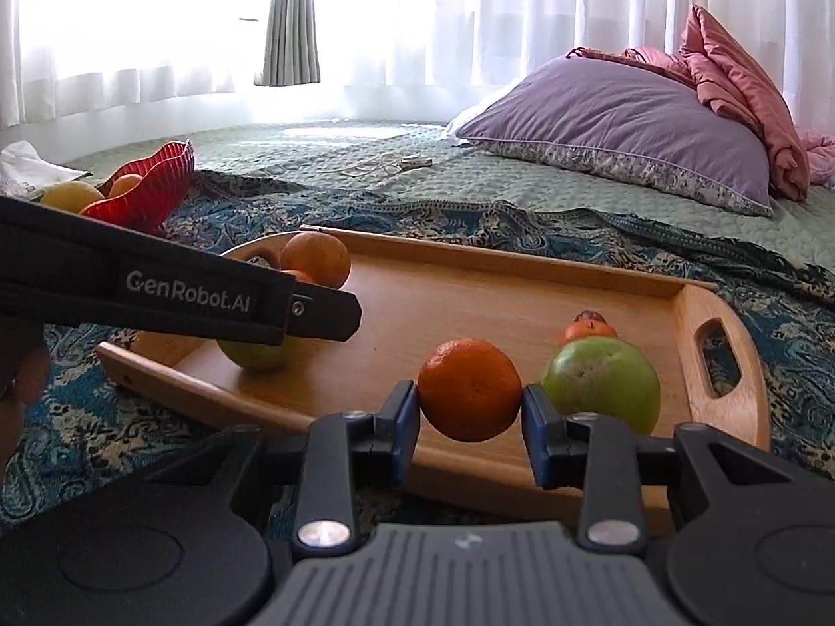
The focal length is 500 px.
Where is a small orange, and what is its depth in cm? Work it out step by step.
Position in the image: (467, 383)
Endpoints: (429, 359), (511, 423)
Apparent size = √((511 - 429)² + (423 - 359)²) = 104 px
Real size ≈ 2.9 cm
Depth = focal length × real size / apparent size = 500 × 2.9 / 104 = 13.9 cm
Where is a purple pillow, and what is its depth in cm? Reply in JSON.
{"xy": [618, 122], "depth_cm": 90.4}
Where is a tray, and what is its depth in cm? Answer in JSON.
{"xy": [423, 294], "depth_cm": 37.4}
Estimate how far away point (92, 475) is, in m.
0.173
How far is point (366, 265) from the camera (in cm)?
42.1
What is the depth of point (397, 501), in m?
0.197
